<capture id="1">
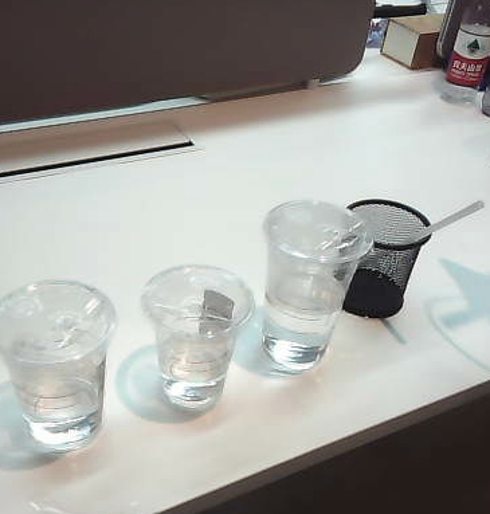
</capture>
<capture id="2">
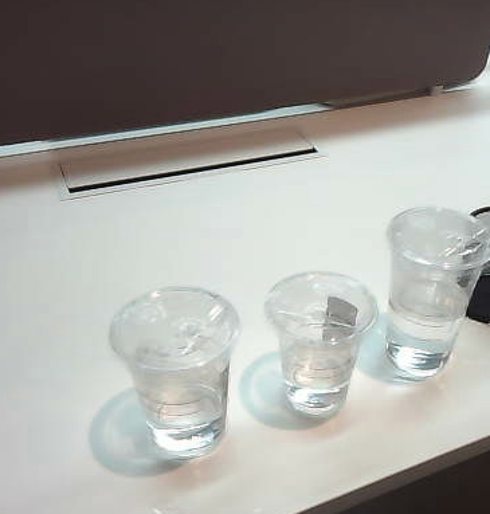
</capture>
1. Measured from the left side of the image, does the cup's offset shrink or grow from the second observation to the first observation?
shrink
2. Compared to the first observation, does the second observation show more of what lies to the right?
no
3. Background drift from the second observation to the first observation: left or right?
left
